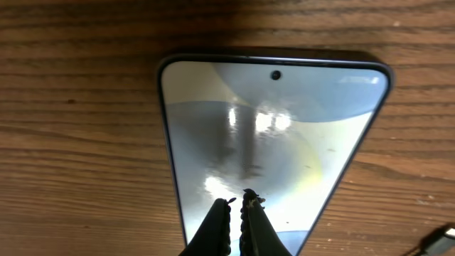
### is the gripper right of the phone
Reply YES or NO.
NO

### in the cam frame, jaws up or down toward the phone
up

